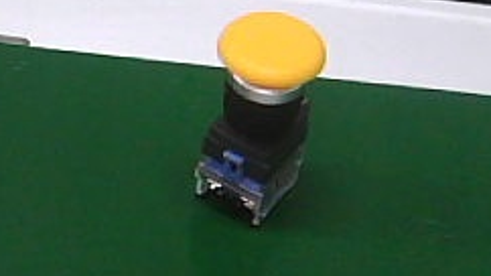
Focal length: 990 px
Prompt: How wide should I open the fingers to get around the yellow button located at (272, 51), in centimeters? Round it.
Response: approximately 4 cm

